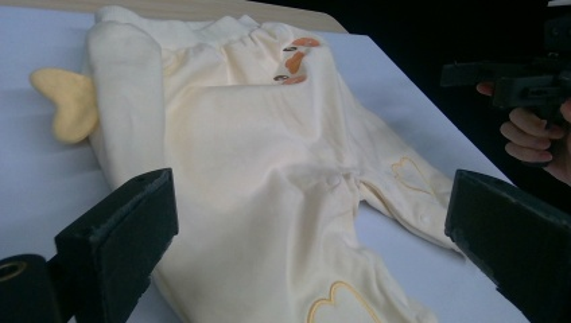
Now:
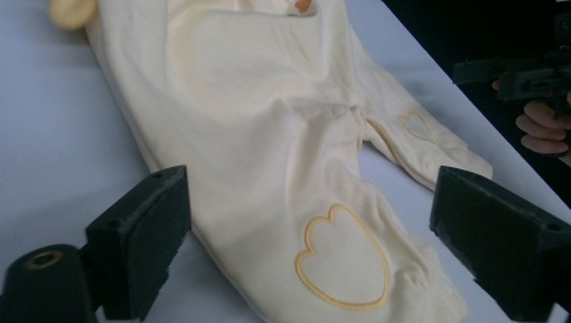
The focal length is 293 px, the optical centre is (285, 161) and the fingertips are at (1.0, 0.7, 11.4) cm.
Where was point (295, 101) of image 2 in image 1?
[291, 169]
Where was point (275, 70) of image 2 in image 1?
[270, 140]
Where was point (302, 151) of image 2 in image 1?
[300, 228]
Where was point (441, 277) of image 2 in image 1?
out of view
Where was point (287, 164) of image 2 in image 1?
[287, 247]
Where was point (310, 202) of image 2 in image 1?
[311, 283]
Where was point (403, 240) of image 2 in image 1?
[402, 314]
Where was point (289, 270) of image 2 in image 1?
out of view
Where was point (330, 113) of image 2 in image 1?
[326, 184]
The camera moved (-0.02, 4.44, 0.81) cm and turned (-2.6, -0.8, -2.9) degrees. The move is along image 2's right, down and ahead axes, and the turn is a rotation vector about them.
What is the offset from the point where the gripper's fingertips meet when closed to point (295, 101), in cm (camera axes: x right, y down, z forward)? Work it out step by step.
Same point in image 1: (291, 169)
Lens distortion: small
Without the rotation = (291, 169) rotated by (2.6, 0.8, 2.9) degrees = (295, 156)
Disparity in y = 156 − 101 = 55 px
Pixels from centre = 156 − 161 = -5 px
Depth = (focal length × move down − pixels from centre × move ahead) ÷ disparity = (293 × 4.44 − (-5) × 0.81) ÷ 55 = (1300.92 − (-4.05)) ÷ 55 = 1304.97 ÷ 55 = 23.7 cm
Right of the camera = (x − centre x) × depth ÷ focal length = (295 − 285) × 23.7 ÷ 293 = 0.8 cm
Down from the camera = (y − centre y) × depth ÷ focal length = (101 − 161) × 23.7 ÷ 293 = -4.9 cm
Offset = (right, down, depth) − fingertips = (0.8, -4.9, 23.7) − (1.0, 0.7, 11.4) = (-0.2, -5.6, 12.3) cm
Between the fingers? no
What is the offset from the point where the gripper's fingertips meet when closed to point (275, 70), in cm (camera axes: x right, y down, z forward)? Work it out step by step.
Same point in image 1: (270, 140)
Lens distortion: small
Without the rotation = (270, 140) rotated by (2.6, 0.8, 2.9) degrees = (275, 126)
Disparity in y = 126 − 70 = 56 px
Pixels from centre = 126 − 161 = -35 px
Depth = (focal length × move down − pixels from centre × move ahead) ÷ disparity = (293 × 4.44 − (-35) × 0.81) ÷ 56 = (1300.92 − (-28.35)) ÷ 56 = 1329.27 ÷ 56 = 23.7 cm
Right of the camera = (x − centre x) × depth ÷ focal length = (275 − 285) × 23.7 ÷ 293 = -0.8 cm
Down from the camera = (y − centre y) × depth ÷ focal length = (70 − 161) × 23.7 ÷ 293 = -7.4 cm
Offset = (right, down, depth) − fingertips = (-0.8, -7.4, 23.7) − (1.0, 0.7, 11.4) = (-1.8, -8.1, 12.3) cm
Between the fingers? no
